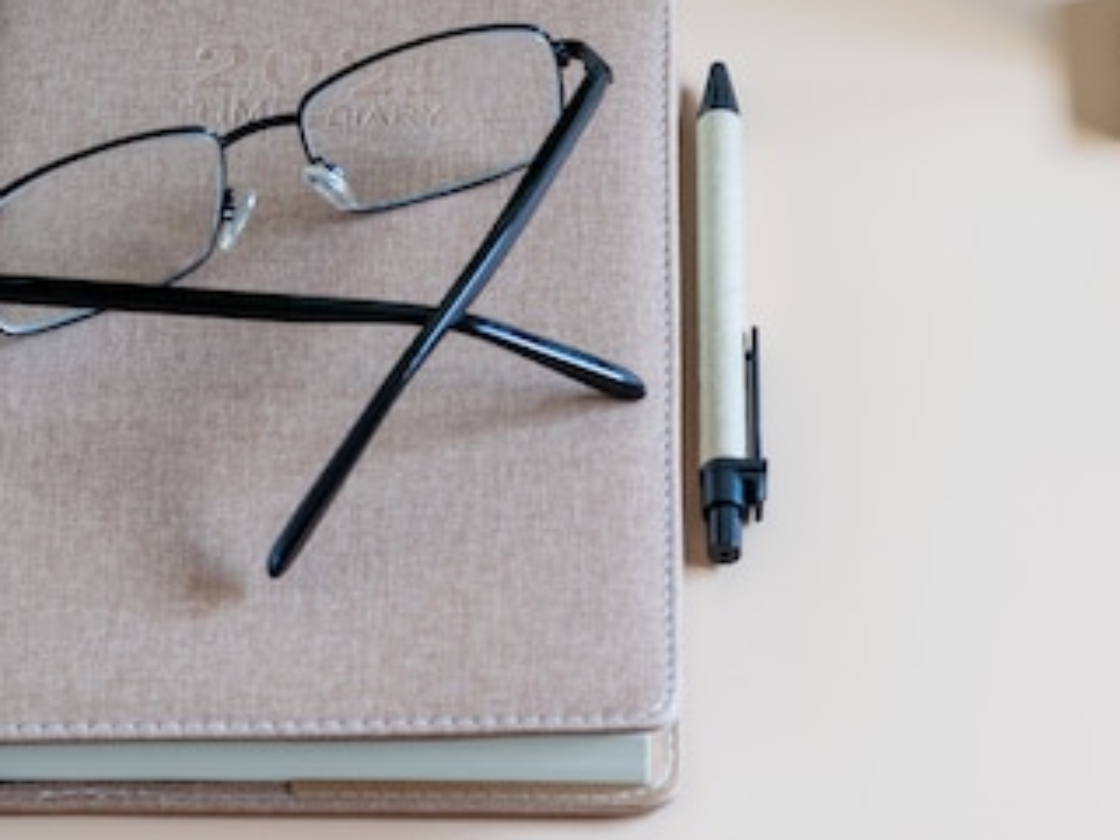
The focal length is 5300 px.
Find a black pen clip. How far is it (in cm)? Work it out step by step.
Position in the image: (740, 474)
Opposite edges: (722, 561), (761, 330)
Size in pixels = sqrt((761 - 722)**2 + (561 - 330)**2) = 234 px
Real size ~ 4.7 cm
Depth = focal length * real size / size in pixels = 5300 * 4.7 / 234 = 106.5 cm
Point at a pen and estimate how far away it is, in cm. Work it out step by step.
Position in the image: (726, 327)
Opposite edges: (715, 64), (736, 558)
Size in pixels = sqrt((736 - 715)**2 + (558 - 64)**2) = 494 px
Real size ~ 10.0 cm
Depth = focal length * real size / size in pixels = 5300 * 10.0 / 494 = 107.3 cm
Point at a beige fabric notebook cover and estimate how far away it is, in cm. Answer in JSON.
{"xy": [232, 428], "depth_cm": 104.9}
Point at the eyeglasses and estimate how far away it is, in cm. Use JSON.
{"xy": [348, 166], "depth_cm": 109.1}
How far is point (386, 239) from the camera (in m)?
1.08
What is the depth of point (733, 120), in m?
1.11
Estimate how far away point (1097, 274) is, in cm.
110.3
